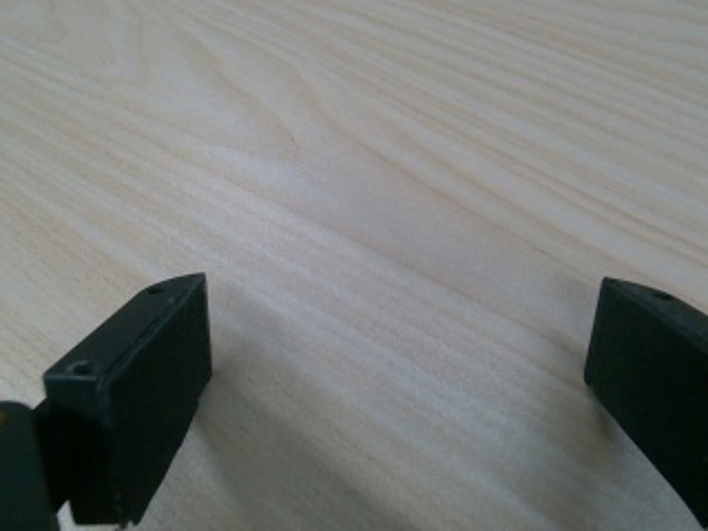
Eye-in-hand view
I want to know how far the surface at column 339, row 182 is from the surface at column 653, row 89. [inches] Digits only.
4.0
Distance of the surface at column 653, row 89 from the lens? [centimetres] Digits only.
14.4
